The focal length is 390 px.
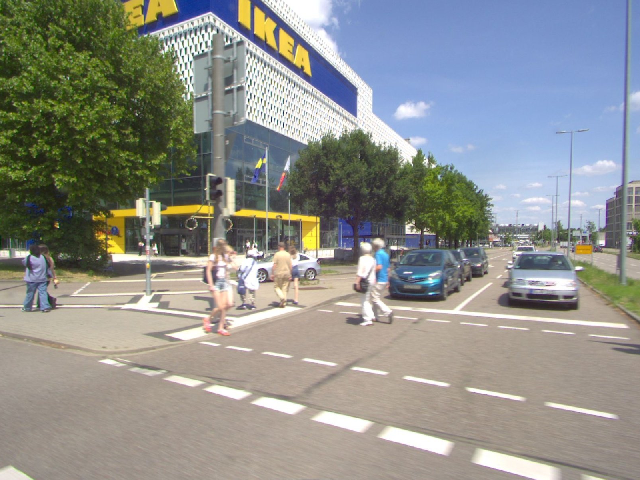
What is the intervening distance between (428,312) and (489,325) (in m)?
1.86

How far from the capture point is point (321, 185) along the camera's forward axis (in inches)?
1175

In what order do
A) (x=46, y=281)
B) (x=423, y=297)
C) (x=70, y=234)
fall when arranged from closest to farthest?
(x=46, y=281)
(x=423, y=297)
(x=70, y=234)

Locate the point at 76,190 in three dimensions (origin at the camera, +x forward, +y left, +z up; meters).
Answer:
(19.20, 12.12, 2.36)

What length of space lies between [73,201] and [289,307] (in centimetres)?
1629

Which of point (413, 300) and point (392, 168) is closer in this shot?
point (413, 300)

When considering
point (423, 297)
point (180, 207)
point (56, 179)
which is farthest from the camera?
point (180, 207)

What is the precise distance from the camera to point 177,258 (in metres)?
37.9

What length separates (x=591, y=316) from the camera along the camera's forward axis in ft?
30.0

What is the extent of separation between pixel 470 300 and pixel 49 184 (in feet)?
69.7

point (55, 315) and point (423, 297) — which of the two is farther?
point (423, 297)

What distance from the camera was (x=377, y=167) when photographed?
31200mm

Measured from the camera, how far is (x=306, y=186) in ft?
109

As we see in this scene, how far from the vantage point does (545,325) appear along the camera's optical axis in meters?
8.02

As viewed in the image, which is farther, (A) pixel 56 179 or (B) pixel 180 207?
(B) pixel 180 207

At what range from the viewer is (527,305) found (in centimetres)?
1094

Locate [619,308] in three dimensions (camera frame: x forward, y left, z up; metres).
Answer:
(10.04, -7.47, -1.65)

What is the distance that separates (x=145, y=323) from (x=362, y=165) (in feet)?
73.2

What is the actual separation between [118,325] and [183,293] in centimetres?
596

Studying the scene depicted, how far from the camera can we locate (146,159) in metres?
23.5

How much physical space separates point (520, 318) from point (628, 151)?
32.7 feet

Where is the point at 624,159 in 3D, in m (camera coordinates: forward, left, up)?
(14.64, -10.99, 2.78)

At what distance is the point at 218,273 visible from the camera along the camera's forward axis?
284 inches
